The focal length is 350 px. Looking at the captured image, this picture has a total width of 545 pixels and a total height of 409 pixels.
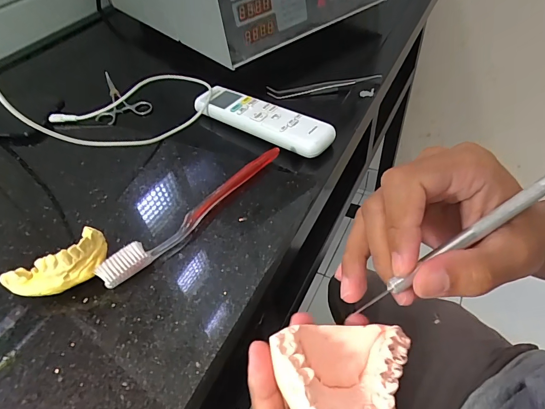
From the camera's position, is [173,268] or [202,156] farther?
[202,156]

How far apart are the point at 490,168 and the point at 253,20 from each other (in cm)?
38.7

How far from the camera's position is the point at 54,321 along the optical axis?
0.802 ft

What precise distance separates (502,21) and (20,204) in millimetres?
1124

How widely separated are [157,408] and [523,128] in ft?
4.206

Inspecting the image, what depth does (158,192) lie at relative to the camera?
0.326 m

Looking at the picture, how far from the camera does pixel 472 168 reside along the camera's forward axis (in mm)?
164

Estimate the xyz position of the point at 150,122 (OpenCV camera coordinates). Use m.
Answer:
(-0.158, -0.105, 0.468)

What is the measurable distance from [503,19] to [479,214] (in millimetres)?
1014

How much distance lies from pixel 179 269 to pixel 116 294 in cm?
4.7

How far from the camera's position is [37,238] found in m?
0.301

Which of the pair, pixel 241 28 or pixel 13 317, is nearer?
pixel 13 317

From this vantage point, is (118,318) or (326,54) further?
(326,54)

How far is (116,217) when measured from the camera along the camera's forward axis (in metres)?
0.311

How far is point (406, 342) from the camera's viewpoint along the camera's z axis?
6.69 inches

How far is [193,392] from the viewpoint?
0.204 meters

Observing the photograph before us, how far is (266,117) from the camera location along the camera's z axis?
392mm

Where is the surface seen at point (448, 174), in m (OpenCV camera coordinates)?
(0.082, -0.014, 0.163)

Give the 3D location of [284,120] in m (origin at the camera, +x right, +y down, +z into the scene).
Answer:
(0.013, -0.090, 0.386)

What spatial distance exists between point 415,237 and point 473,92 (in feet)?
3.561

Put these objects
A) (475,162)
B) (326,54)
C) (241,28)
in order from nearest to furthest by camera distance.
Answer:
(475,162), (241,28), (326,54)

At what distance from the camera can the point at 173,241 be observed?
28.4cm

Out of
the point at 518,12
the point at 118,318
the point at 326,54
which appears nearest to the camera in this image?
the point at 118,318
